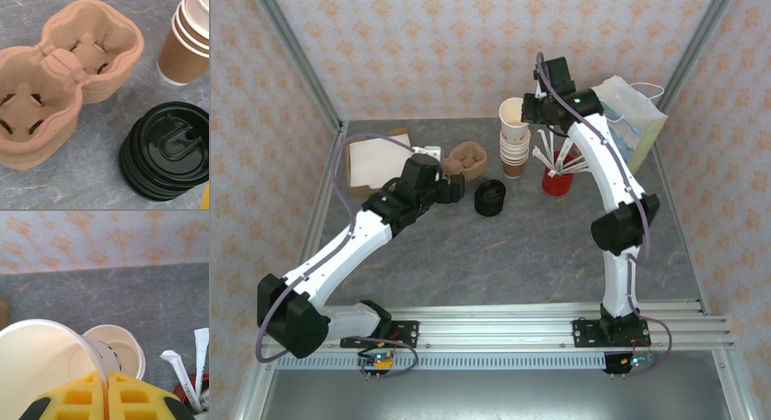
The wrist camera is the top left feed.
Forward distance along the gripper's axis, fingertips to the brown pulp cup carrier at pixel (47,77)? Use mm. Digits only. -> 175
